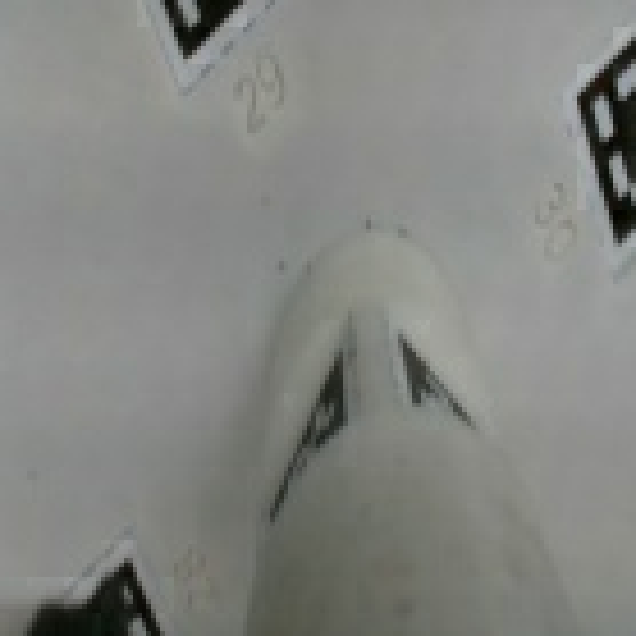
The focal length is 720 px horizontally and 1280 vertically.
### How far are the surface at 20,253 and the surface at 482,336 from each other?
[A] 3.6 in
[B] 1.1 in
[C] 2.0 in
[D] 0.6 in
A

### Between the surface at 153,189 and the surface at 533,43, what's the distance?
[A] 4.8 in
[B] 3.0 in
B

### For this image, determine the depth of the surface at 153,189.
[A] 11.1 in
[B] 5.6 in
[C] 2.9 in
B

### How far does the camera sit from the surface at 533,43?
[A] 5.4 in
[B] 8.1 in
A

